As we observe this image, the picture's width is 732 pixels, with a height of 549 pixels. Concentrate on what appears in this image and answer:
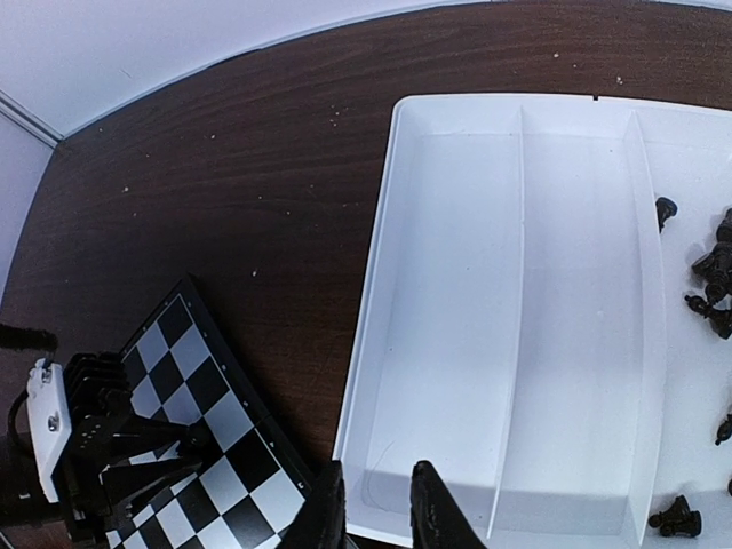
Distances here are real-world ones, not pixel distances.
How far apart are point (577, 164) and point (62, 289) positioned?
0.562 metres

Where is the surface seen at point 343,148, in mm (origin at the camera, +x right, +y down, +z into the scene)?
(-23, -100, 304)

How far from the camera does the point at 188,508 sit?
222 mm

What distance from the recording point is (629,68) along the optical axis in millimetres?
248

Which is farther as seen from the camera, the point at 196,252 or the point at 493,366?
the point at 196,252

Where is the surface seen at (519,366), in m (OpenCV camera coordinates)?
(0.084, 0.054, 0.205)

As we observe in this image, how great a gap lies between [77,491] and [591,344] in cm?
29.7

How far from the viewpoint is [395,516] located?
0.625ft

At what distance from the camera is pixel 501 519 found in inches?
6.99

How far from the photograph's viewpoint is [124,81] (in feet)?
1.575

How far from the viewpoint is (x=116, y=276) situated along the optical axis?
0.349 m

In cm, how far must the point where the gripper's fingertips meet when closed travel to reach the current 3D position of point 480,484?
13.1

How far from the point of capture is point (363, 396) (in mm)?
205

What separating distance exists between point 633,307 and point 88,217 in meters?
0.576

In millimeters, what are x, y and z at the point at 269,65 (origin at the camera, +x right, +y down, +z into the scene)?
(-115, -231, 384)

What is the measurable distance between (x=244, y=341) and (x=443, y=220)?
16.5 cm

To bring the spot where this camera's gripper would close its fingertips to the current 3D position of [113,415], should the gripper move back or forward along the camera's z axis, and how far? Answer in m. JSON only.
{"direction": "forward", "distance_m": 0.040}

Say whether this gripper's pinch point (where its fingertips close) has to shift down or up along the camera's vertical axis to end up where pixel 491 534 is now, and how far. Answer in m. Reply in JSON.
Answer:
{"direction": "down", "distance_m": 0.085}

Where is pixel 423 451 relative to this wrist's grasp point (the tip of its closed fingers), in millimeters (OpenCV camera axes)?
(28, 49, 114)

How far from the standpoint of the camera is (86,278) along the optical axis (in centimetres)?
37.0

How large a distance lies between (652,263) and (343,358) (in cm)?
19.8

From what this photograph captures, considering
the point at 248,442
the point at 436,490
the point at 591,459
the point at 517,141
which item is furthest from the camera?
the point at 517,141

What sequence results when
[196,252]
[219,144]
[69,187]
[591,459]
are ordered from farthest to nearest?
1. [69,187]
2. [219,144]
3. [196,252]
4. [591,459]

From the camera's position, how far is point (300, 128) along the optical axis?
0.328 metres

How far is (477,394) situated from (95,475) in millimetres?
223

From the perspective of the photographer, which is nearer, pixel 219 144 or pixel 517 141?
pixel 517 141

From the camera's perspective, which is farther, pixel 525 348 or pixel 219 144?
pixel 219 144
